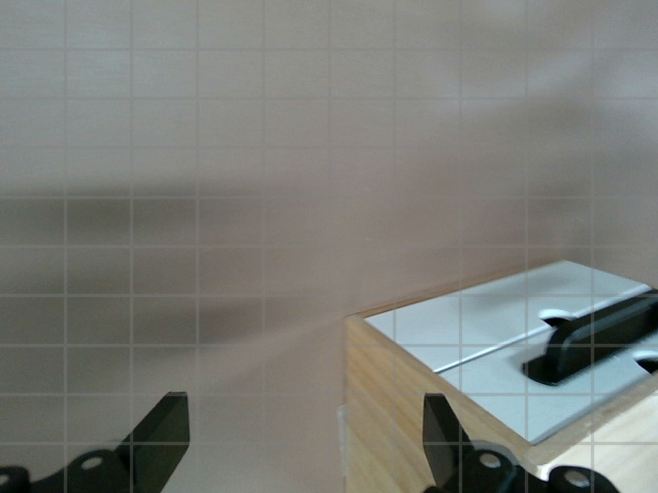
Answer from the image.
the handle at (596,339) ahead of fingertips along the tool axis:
130 millimetres
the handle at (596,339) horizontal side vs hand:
right
